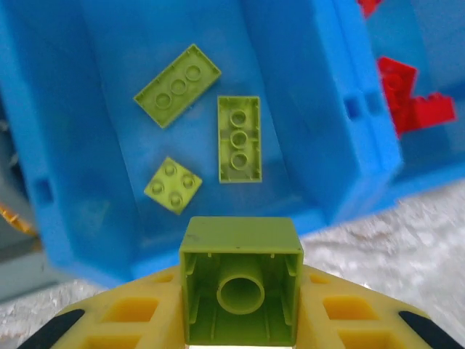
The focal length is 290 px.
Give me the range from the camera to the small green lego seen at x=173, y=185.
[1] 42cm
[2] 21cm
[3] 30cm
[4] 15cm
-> [2] 21cm
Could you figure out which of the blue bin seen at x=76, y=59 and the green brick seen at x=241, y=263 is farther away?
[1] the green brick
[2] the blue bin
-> [2] the blue bin
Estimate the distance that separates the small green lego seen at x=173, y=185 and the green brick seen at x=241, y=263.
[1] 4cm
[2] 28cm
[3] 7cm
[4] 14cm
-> [4] 14cm
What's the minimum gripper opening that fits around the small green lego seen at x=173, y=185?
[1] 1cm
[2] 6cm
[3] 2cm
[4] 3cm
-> [4] 3cm
